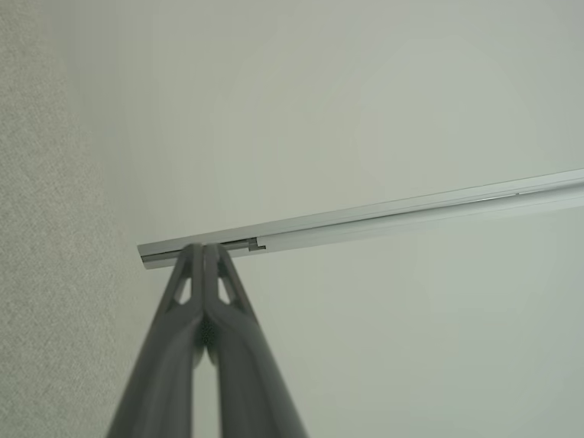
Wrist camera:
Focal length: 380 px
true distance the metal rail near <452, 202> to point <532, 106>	195 mm
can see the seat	no
